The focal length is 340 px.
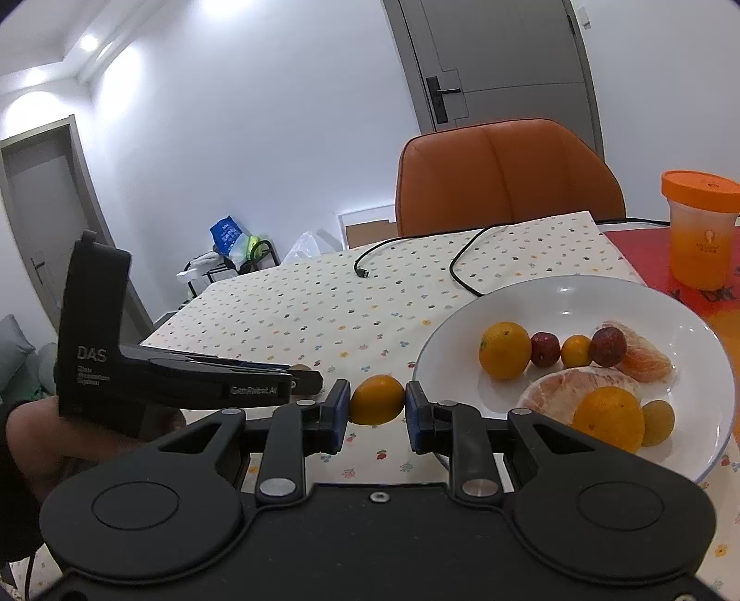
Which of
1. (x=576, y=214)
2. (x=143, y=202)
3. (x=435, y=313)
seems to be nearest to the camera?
(x=435, y=313)

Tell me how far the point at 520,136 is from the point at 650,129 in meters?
0.724

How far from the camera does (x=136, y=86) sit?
60.29 inches

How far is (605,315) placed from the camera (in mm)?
220

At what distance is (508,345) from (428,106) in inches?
59.46

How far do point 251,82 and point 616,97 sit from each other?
1.741 m

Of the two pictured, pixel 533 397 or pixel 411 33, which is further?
pixel 411 33

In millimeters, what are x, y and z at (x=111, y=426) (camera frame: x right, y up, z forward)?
(-132, -60, 123)

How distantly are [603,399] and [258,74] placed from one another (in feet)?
6.402

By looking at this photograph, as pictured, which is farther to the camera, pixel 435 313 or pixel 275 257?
pixel 275 257

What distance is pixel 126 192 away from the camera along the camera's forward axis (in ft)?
6.493

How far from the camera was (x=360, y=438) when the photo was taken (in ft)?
0.707

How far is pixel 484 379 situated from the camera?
0.222 m

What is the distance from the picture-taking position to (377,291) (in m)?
0.398

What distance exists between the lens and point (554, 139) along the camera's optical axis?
563 mm

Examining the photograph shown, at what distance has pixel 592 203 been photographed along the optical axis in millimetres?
557

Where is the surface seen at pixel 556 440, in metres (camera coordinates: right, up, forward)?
(0.044, -0.034, 0.074)

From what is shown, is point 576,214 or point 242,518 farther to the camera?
point 576,214

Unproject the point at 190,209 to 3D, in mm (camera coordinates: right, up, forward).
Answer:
(-1234, 626, 1941)

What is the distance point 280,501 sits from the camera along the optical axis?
2.06 inches

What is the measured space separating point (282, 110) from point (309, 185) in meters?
0.437

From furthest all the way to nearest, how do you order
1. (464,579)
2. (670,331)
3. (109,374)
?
(670,331) → (109,374) → (464,579)

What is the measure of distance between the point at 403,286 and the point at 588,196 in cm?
45.5
